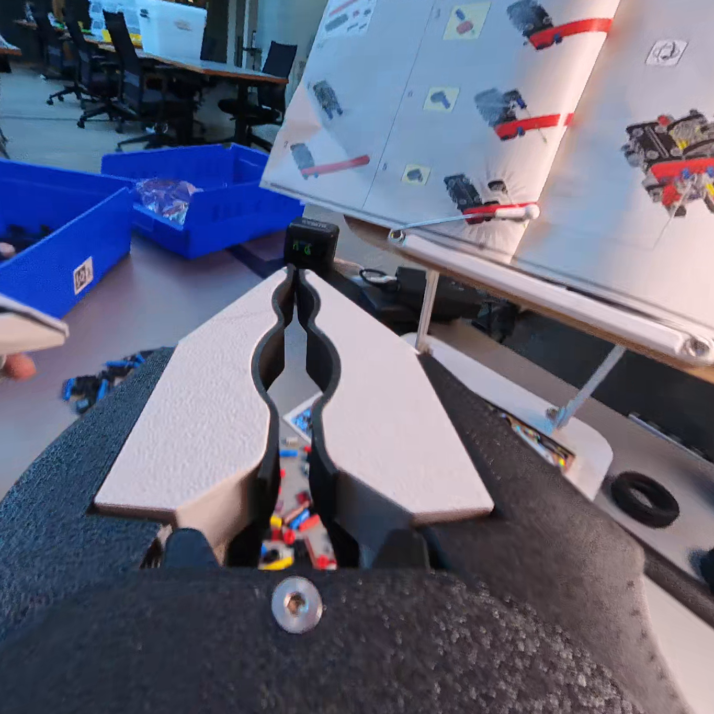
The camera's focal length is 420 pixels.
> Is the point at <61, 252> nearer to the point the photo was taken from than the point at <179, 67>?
Yes
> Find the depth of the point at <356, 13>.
Somewhere near 0.336 m.
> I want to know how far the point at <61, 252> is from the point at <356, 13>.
Roughly 0.350 m.
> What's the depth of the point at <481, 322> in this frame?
Looks like 1.205 m.
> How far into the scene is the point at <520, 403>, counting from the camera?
Depth: 0.459 m.
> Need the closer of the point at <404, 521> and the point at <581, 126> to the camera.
The point at <404, 521>, I think.
